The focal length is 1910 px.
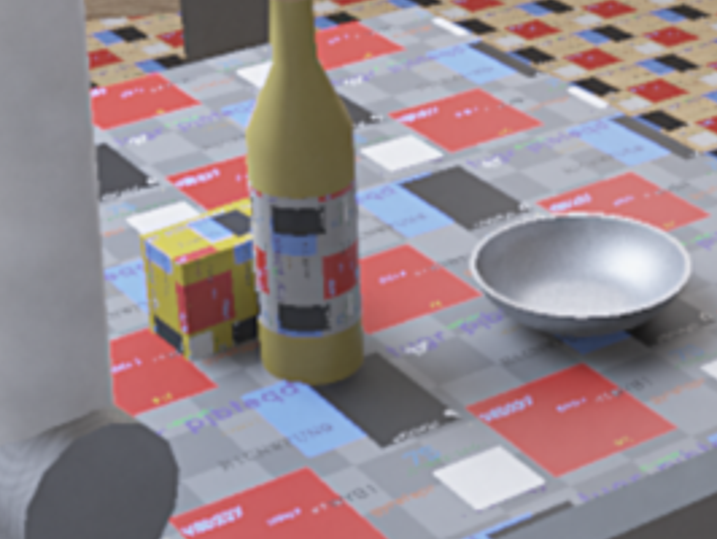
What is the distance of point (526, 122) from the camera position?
1.787 meters

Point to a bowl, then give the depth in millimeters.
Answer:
(580, 273), 1510 millimeters

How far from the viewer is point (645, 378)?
4.522ft

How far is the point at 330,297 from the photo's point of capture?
1.359 meters

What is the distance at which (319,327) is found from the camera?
4.487 ft

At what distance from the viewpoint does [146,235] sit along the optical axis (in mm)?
1427

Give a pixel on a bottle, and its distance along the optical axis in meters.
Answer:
(303, 200), 1.320 meters

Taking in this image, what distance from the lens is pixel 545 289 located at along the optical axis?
1.493 metres

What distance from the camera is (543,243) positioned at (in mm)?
1520

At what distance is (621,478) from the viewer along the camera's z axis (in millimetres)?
1268
